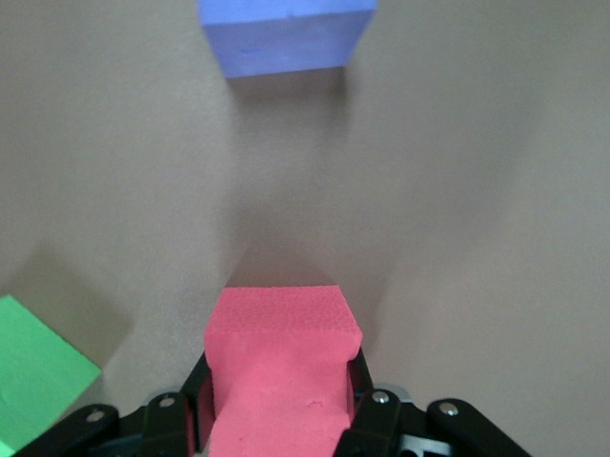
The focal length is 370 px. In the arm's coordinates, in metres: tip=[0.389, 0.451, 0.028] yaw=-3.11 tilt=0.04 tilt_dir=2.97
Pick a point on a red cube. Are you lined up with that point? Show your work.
Red cube: pixel (278, 367)
Going straight down, the gripper lands at: (282, 364)
Error right in the image ≈ -0.001 m
Error up in the image ≈ 0.012 m
Image right, in the arm's axes = (cos(yaw), sin(yaw)) = (cos(-3.11), sin(-3.11)) = (-1.000, -0.032)
Image up, in the arm's axes = (-sin(yaw), cos(yaw)) = (0.032, -1.000)
Move = error right × image right + error up × image up = -0.001 × (-1.000, -0.032) + 0.012 × (0.032, -1.000) = (0.001, -0.012) m
Target = tip + move = (0.389, 0.451) + (0.001, -0.012) = (0.390, 0.439) m
Length of the move = √(0.001² + (-0.012)²) = 0.012 m
Lined up (within 0.02 m)? 0.012 < 0.02, so yes
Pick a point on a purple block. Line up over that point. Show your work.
Purple block: pixel (286, 33)
Going straight down, the gripper lands at: (282, 364)
Error right in the image ≈ 0.003 m
Error up in the image ≈ 0.135 m
Image right, in the arm's axes = (cos(yaw), sin(yaw)) = (cos(-3.11), sin(-3.11)) = (-1.000, -0.032)
Image up, in the arm's axes = (-sin(yaw), cos(yaw)) = (0.032, -1.000)
Move = error right × image right + error up × image up = 0.003 × (-1.000, -0.032) + 0.135 × (0.032, -1.000) = (0.001, -0.135) m
Target = tip + move = (0.389, 0.451) + (0.001, -0.135) = (0.390, 0.316) m
Length of the move = √(0.001² + (-0.135)²) = 0.135 m
Lined up to begin with (within 0.02 m)? 0.135 ≥ 0.02, so no
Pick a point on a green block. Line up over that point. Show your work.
Green block: pixel (33, 381)
Going straight down, the gripper lands at: (282, 364)
Error right in the image ≈ -0.104 m
Error up in the image ≈ -0.002 m
Image right, in the arm's axes = (cos(yaw), sin(yaw)) = (cos(-3.11), sin(-3.11)) = (-1.000, -0.032)
Image up, in the arm's axes = (-sin(yaw), cos(yaw)) = (0.032, -1.000)
Move = error right × image right + error up × image up = -0.104 × (-1.000, -0.032) + (-0.002) × (0.032, -1.000) = (0.104, 0.005) m
Target = tip + move = (0.389, 0.451) + (0.104, 0.005) = (0.493, 0.456) m
Length of the move = √(0.104² + 0.005²) = 0.104 m
Lined up to begin with (within 0.02 m)? 0.104 ≥ 0.02, so no
